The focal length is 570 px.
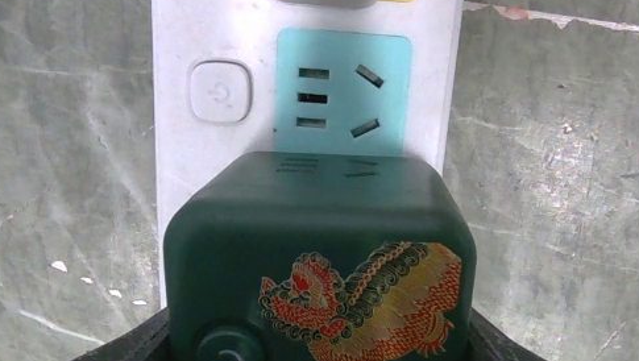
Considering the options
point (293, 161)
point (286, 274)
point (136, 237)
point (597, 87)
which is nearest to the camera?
point (286, 274)

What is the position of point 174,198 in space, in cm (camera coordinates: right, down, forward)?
(-4.0, 0.5, 15.9)

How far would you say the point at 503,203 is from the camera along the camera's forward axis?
183 millimetres

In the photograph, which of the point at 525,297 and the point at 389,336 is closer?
the point at 389,336

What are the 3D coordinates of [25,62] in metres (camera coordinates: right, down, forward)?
(-0.091, -0.036, 0.185)

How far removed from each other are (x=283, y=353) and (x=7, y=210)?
139 millimetres

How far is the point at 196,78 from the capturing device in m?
0.15

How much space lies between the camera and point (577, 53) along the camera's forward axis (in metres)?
0.17

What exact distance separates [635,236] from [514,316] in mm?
48

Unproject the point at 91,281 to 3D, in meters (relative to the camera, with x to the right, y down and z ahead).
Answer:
(-0.079, 0.035, 0.200)

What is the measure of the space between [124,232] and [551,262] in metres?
0.14

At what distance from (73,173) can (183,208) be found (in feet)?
0.35

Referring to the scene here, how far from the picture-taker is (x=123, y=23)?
18.0 cm

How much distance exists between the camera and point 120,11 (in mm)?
179

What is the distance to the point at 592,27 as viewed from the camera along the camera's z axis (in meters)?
0.17

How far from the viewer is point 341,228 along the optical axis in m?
0.10

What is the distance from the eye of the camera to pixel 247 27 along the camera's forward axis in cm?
14.7

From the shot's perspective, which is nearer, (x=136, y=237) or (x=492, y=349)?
(x=492, y=349)

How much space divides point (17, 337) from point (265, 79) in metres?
0.14

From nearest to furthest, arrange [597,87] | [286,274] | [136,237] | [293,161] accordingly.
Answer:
[286,274] < [293,161] < [597,87] < [136,237]

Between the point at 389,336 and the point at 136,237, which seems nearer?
the point at 389,336

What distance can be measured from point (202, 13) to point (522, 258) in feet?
0.41

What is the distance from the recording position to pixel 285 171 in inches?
4.97
